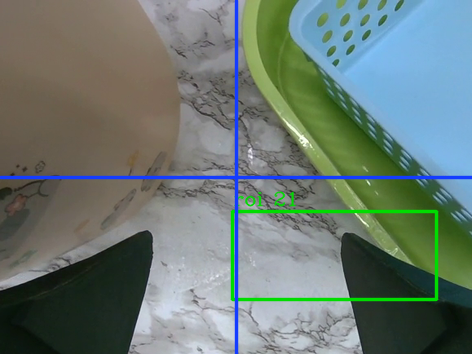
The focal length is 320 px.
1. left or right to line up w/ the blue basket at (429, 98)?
Right.
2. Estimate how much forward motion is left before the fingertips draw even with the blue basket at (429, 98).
128 millimetres.
